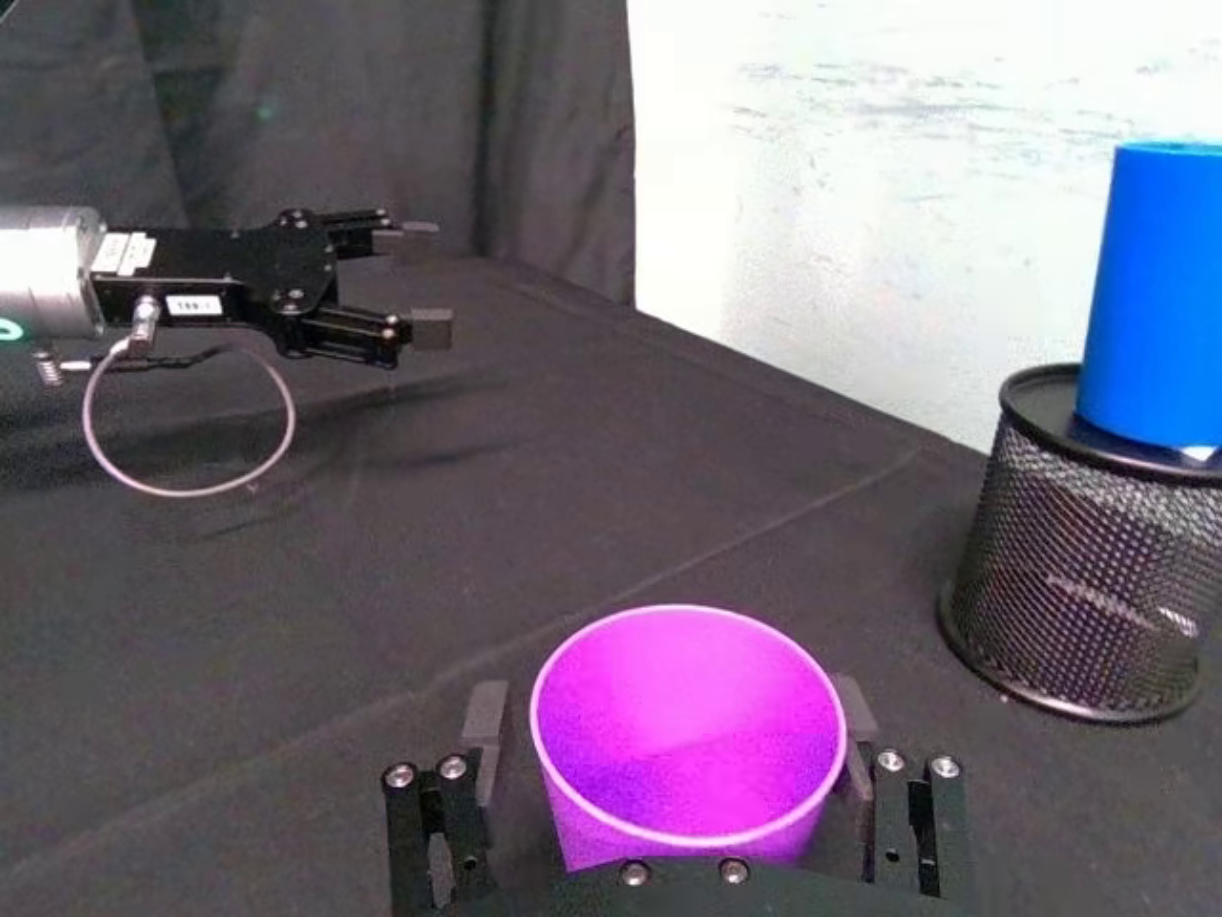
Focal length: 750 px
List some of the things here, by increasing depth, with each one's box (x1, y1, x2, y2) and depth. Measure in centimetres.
blue cup: [1077, 141, 1222, 447]; 21.7 cm
black mesh basket: [939, 367, 1222, 722]; 23.5 cm

